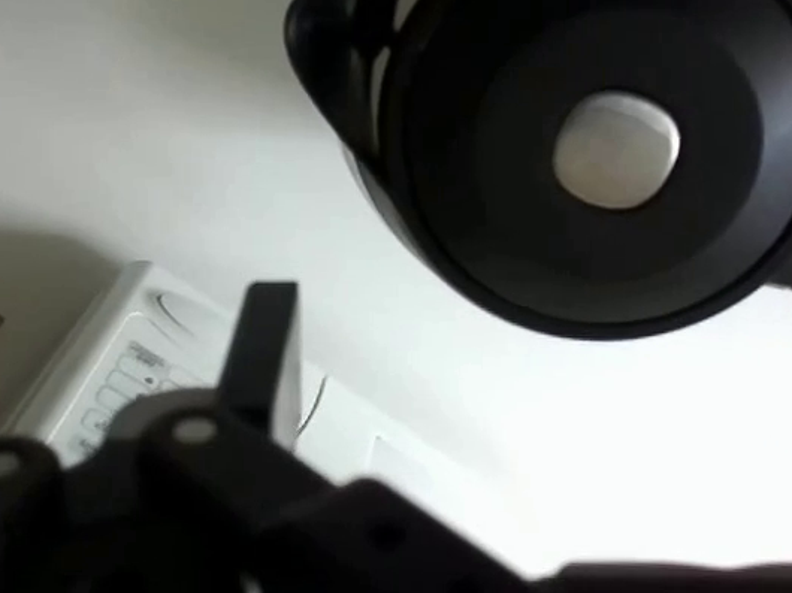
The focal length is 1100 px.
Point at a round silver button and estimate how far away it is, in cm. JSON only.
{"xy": [617, 148], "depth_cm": 24.1}
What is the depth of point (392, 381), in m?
0.523
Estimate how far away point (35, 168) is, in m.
0.495
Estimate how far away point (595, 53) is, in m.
0.236
